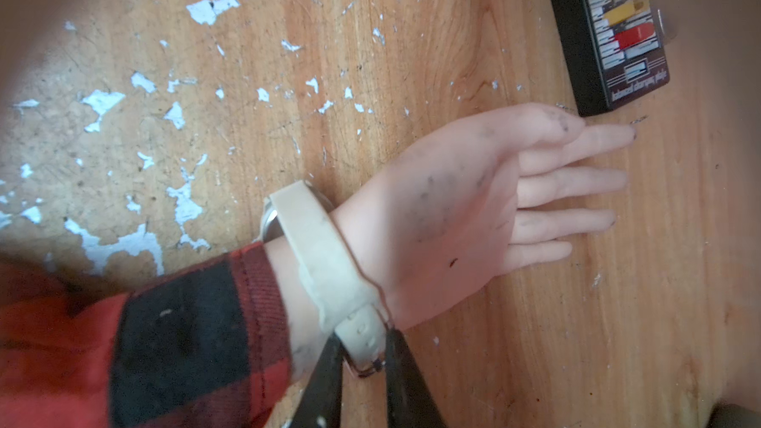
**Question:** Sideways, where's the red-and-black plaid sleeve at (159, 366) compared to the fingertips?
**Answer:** left by 0.059 m

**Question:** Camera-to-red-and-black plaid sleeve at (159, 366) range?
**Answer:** about 0.081 m

